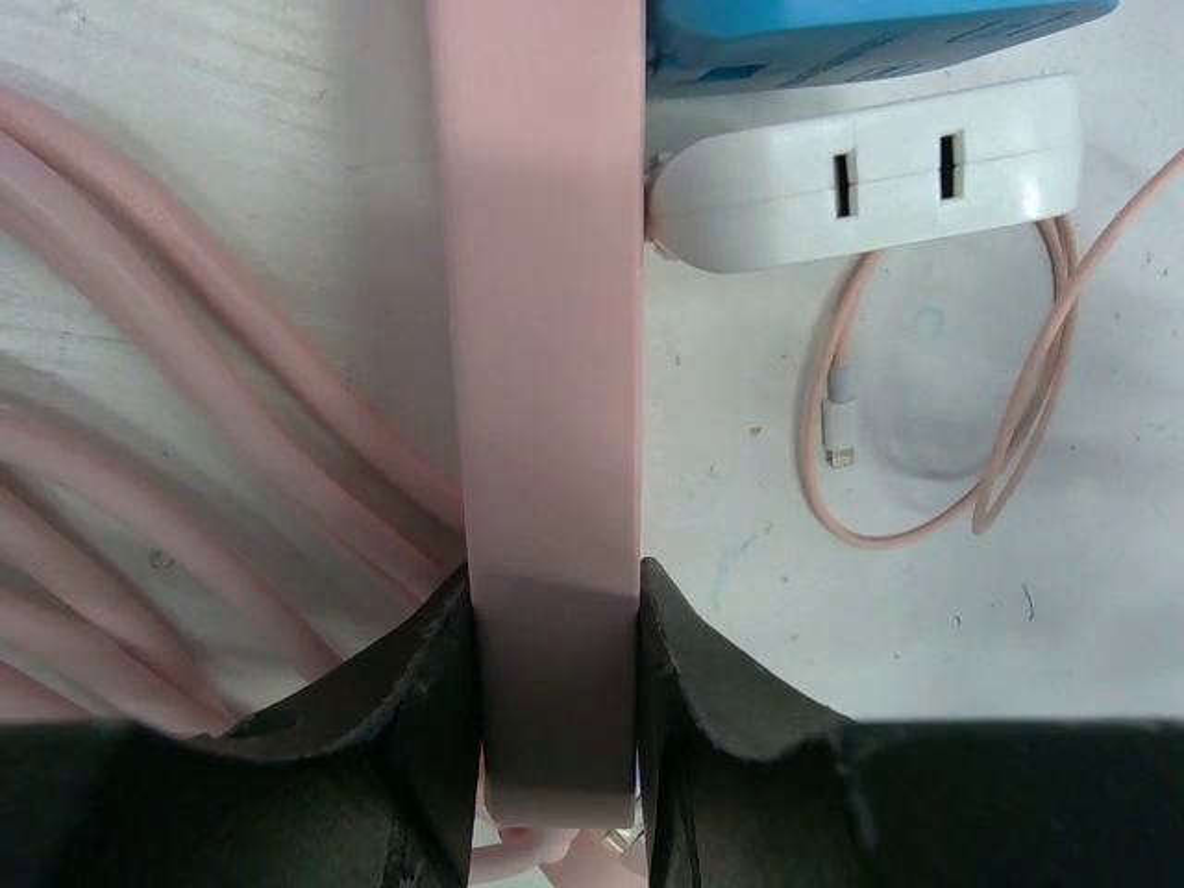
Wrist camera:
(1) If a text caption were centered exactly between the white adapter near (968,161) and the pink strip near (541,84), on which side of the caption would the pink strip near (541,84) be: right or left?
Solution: left
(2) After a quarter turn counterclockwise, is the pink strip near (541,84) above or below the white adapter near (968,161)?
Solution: below
